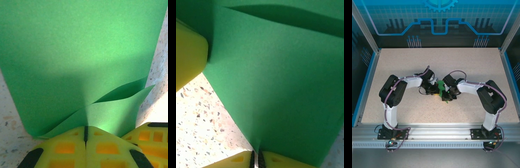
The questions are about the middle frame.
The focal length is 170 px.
What lateral and vertical jog brings the TCP onto the line toward the paper at <297, 77>?
16 millimetres to the right; 49 millimetres up
